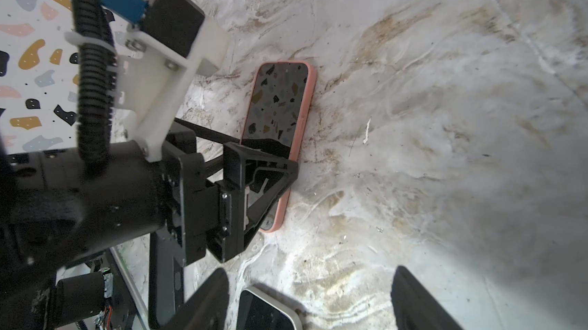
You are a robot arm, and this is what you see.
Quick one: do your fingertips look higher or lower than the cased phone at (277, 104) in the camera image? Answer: lower
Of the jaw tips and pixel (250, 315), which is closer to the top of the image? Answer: the jaw tips
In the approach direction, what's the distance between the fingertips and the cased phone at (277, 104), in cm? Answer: 15.3 cm
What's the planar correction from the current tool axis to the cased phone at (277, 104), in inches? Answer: left 1.1 in, then up 0.9 in
